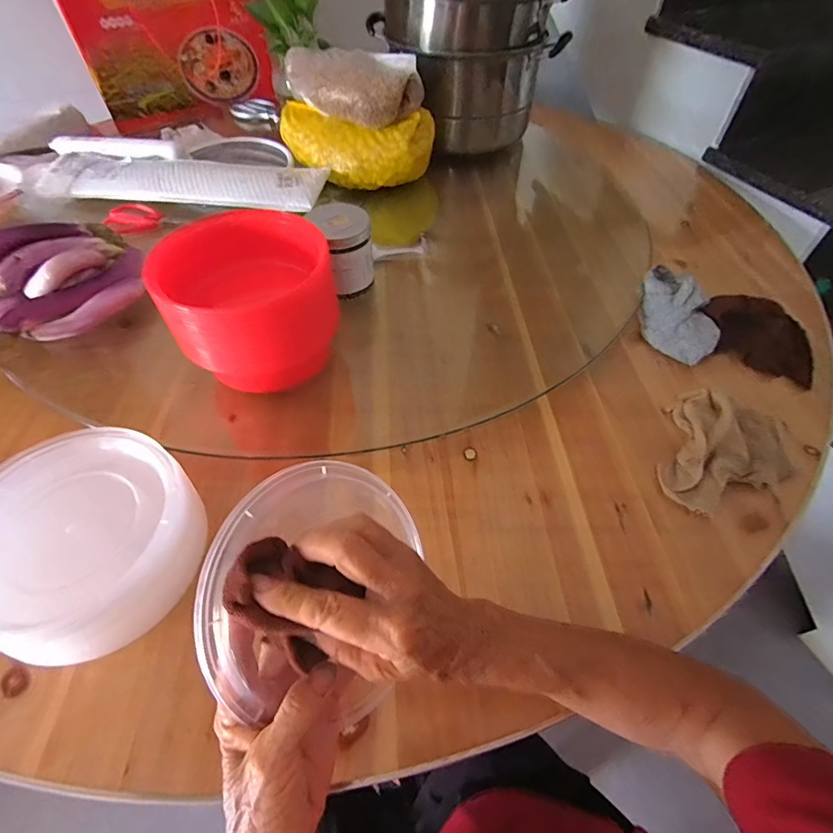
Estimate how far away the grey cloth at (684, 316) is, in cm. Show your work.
Opposite edges: (682, 273), (682, 364)
Physical size ≈ 12.0 cm
Size in the image = 364 − 273 = 91 px
Focal length ≈ 440 px
Distance from the camera = focal length × physical size ÷ size in the image = 440 × 12.0 ÷ 91 = 58.0 cm
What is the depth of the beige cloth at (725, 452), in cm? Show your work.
Opposite edges: (657, 466), (794, 467)
Physical size ≈ 14.1 cm
Size in the image = √((794 − 657)² + (467 − 466)²) = 137 px
Distance from the camera = focal length × physical size ÷ size in the image = 440 × 14.1 ÷ 137 = 45.3 cm
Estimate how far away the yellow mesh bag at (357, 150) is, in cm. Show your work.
Opposite edges: (279, 134), (434, 141)
Physical size ≈ 26.5 cm
Size in the image = √((434 − 279)² + (141 − 134)²) = 155 px
Distance from the camera = focal length × physical size ÷ size in the image = 440 × 26.5 ÷ 155 = 75.2 cm
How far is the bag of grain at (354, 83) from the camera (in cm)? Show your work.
Opposite edges: (286, 81), (424, 96)
Physical size ≈ 22.2 cm
Size in the image = √((424 − 286)² + (96 − 81)²) = 139 px
Distance from the camera = focal length × physical size ÷ size in the image = 440 × 22.2 ÷ 139 = 70.3 cm
